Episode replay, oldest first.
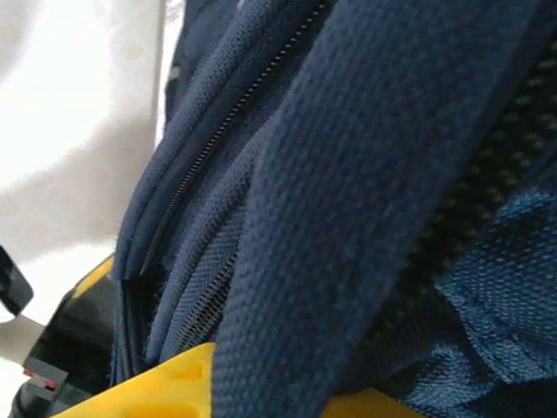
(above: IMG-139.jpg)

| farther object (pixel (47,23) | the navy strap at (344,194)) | pixel (47,23) |
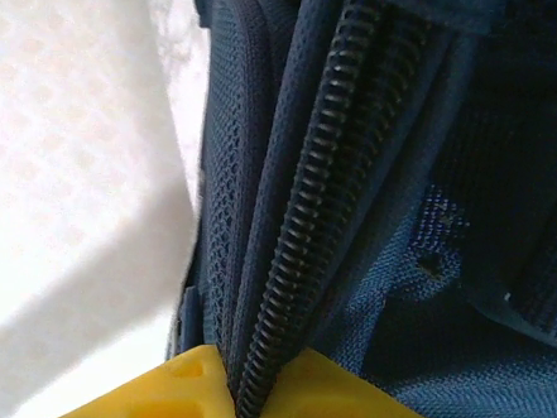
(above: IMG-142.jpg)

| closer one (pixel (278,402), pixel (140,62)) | pixel (278,402) |
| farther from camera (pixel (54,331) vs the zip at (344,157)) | pixel (54,331) |
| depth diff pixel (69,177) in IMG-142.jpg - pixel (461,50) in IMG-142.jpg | 59.6 cm |
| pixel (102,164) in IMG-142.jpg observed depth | 68.0 cm |
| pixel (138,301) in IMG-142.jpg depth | 69.7 cm |
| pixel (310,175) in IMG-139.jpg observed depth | 6.1 cm |
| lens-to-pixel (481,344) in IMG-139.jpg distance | 9.6 cm |
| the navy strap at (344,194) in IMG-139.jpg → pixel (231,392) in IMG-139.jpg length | 2.9 cm |
